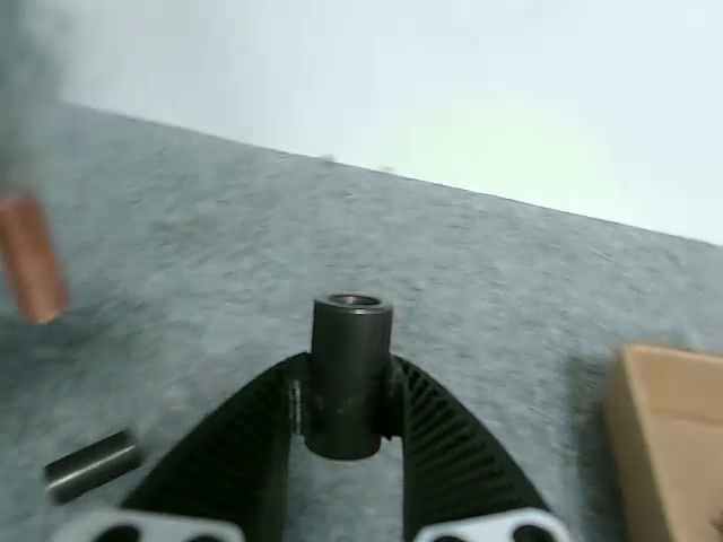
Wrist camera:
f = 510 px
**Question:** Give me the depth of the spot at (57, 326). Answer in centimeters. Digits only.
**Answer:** 28.8

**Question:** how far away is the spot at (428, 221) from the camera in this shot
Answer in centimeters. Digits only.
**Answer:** 41.5

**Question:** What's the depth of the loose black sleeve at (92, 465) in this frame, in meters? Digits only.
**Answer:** 0.211

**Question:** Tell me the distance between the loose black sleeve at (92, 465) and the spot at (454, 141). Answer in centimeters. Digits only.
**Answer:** 36.0

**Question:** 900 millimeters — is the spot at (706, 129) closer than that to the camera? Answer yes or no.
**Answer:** Yes

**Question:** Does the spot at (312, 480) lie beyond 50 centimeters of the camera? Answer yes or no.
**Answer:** No

